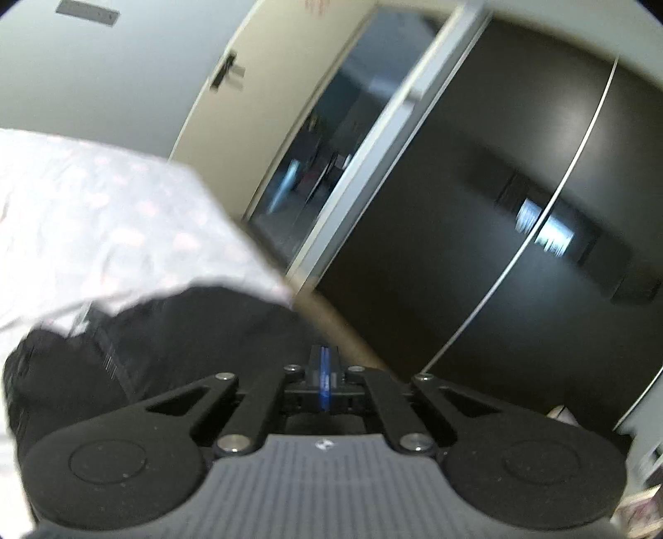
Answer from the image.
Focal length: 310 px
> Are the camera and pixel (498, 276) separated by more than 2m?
no
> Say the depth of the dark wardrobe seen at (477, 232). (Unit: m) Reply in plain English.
The camera is 1.3m from the dark wardrobe seen at (477, 232).
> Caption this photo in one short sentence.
A gripper faces a bed with dark fabric on it, near an open door and a dark wardrobe.
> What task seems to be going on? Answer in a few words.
Handling dark fabric on a bed
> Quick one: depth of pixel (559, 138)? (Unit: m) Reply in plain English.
I'd estimate 1.0m.
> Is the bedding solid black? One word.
No
